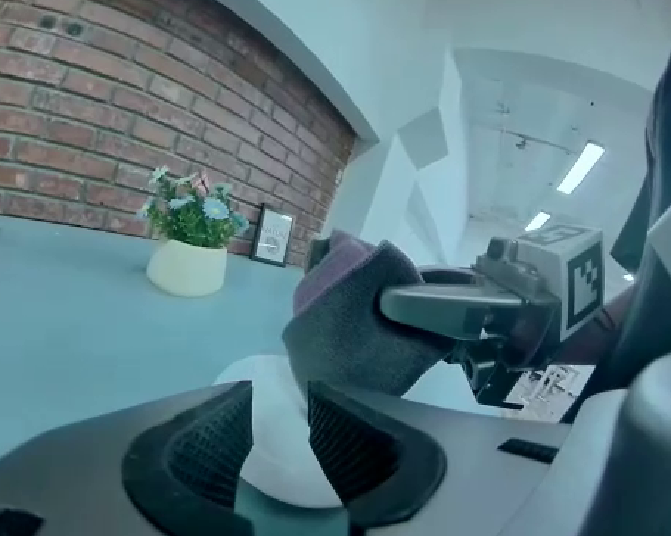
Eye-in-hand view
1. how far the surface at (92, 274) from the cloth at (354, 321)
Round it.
35 centimeters
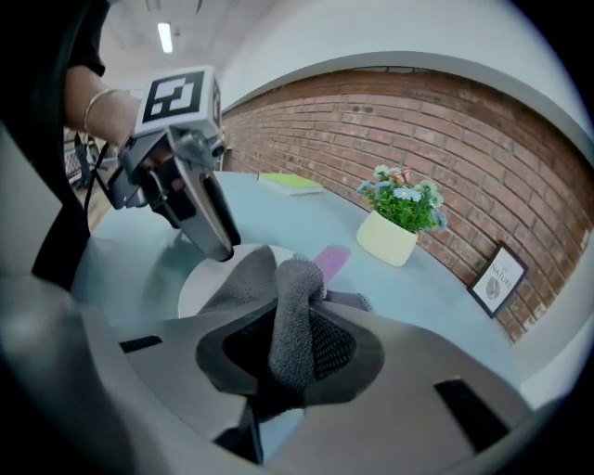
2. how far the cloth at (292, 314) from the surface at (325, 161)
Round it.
80 centimeters
